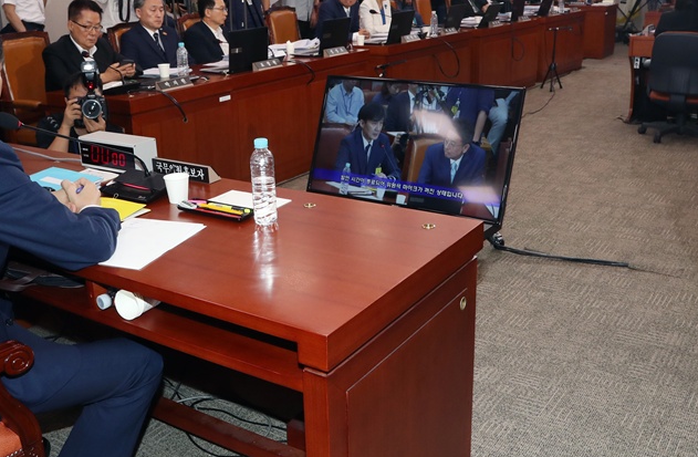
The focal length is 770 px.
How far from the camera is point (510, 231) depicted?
3.76m

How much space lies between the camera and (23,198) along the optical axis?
4.62 ft

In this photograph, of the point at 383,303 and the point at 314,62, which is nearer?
the point at 383,303

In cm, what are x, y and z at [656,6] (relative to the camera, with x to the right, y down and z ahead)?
(379, -276, 967)

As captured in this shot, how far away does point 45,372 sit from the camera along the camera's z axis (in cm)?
154

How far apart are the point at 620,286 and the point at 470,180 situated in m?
1.00

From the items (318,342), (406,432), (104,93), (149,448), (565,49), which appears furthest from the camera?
(565,49)

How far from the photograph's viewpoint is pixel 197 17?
533 centimetres

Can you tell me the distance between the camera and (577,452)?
2149mm

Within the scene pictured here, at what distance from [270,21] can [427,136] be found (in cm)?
317

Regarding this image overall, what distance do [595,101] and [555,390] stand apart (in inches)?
194

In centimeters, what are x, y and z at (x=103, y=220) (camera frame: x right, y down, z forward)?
(-53, -2, 161)

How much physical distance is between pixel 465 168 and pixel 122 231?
3.99 feet

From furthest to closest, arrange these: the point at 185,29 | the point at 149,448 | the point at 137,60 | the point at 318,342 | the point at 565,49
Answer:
the point at 565,49 → the point at 185,29 → the point at 137,60 → the point at 149,448 → the point at 318,342

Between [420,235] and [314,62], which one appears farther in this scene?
[314,62]

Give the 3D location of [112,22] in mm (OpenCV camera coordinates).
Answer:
(-1783, -1549, 5592)

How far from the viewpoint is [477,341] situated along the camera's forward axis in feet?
8.91

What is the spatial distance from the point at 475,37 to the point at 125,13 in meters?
2.73

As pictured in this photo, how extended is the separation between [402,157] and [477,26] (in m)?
4.08

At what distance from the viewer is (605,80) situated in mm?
7827

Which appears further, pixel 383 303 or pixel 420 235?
pixel 420 235

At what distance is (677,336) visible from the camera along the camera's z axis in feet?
9.06

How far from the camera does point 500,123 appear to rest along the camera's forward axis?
253cm
